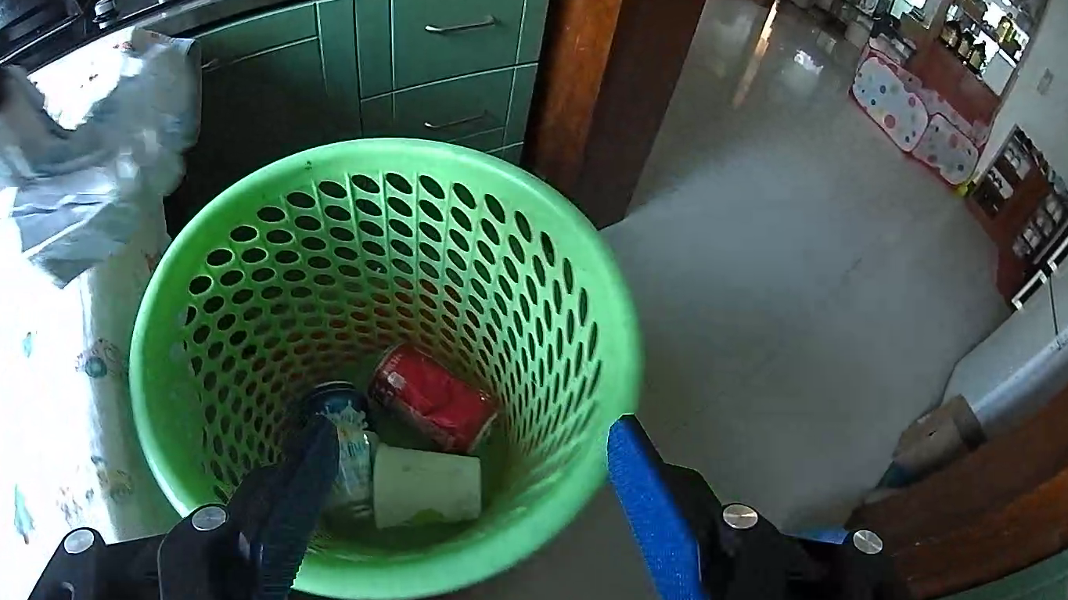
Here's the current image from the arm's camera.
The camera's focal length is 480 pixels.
Set the gripper width for the red can: how wide is it, in metres? Answer: About 0.056 metres, judging by the image.
Estimate the actual length of the red can. Answer in metres. Answer: That's around 0.111 metres.
the depth at the green perforated plastic basket, in metres? Answer: I'd say 0.361 metres.
Estimate the true distance between the red can at <451, 411> and the green perforated plastic basket at <338, 253>. Answer in metres. Answer: Just about 0.163 metres.
Estimate the distance between the camera and the red can. Answer in metres. Answer: 0.404 metres, roughly.
